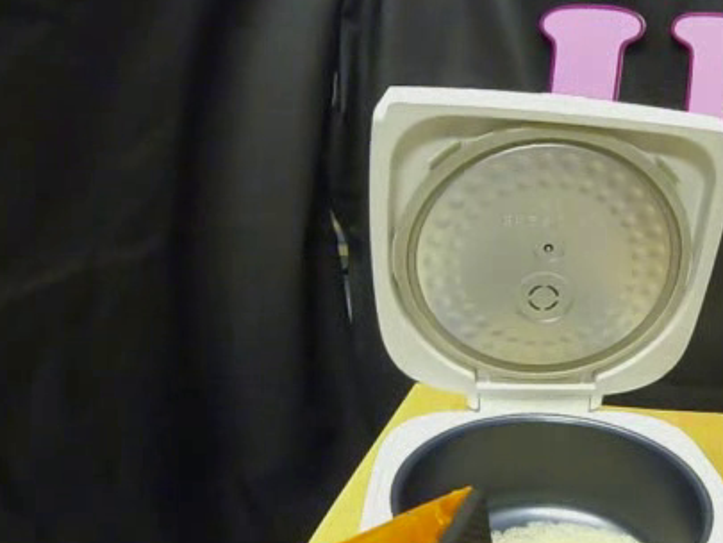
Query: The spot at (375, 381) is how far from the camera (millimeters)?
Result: 888 mm
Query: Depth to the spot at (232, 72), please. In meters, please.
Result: 0.668 m
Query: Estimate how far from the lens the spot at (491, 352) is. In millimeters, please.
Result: 401 mm
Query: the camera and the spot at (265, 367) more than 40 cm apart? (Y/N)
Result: Y
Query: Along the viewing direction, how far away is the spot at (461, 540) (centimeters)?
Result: 12.3 cm
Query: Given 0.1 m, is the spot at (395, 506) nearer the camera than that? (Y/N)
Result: N
